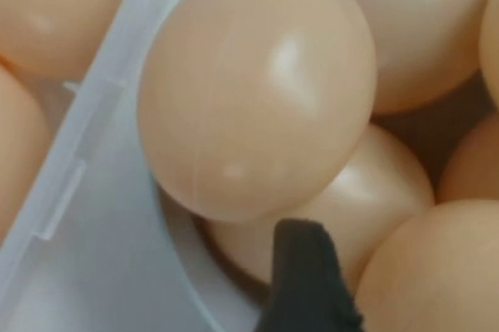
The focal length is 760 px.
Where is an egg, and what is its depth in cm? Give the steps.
Location: (257, 86)
Endpoints: (157, 37), (356, 145)
Size in the image = sqrt((356 - 157)^2 + (145 - 37)^2) = 226 px
Actual size ≈ 4.2 cm
Depth = focal length * actual size / size in the image = 760 * 4.2 / 226 = 14.1 cm
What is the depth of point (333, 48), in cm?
13.5
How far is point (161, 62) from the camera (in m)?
0.141
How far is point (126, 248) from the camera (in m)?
0.216
